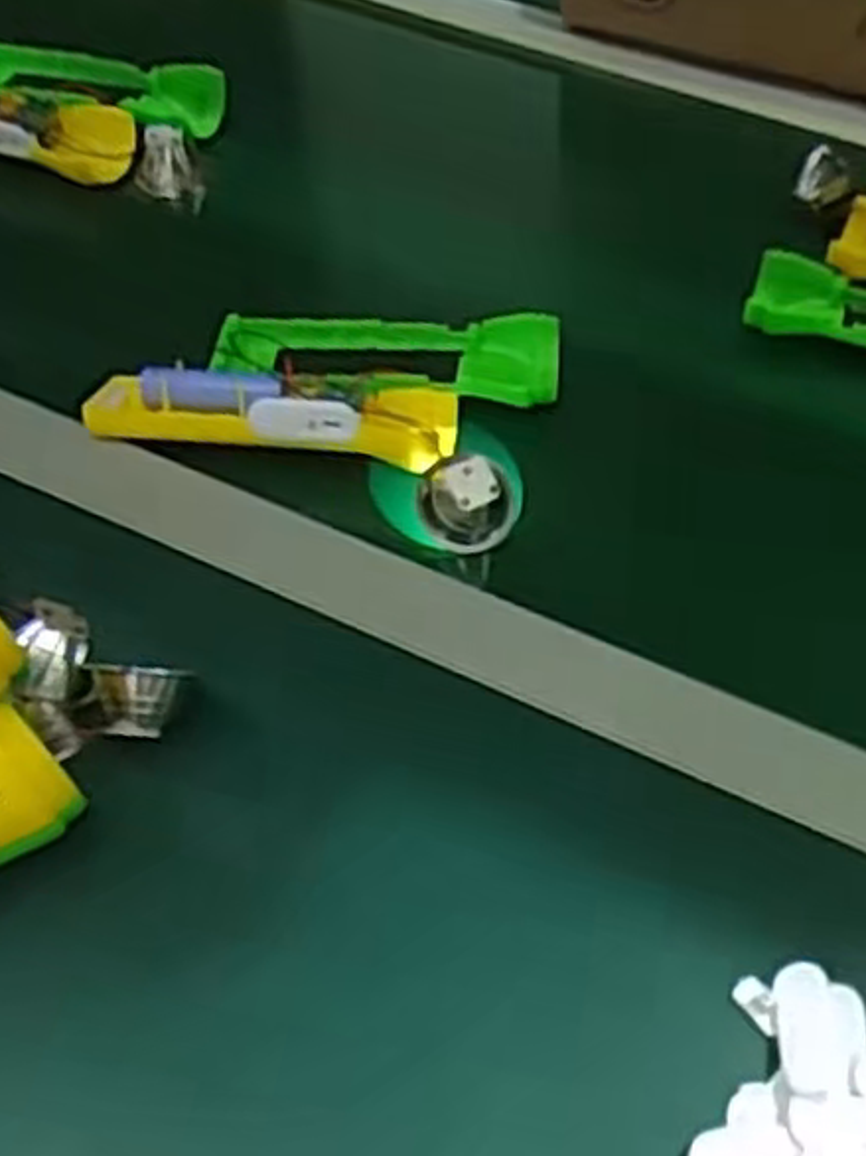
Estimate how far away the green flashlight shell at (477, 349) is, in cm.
62.6
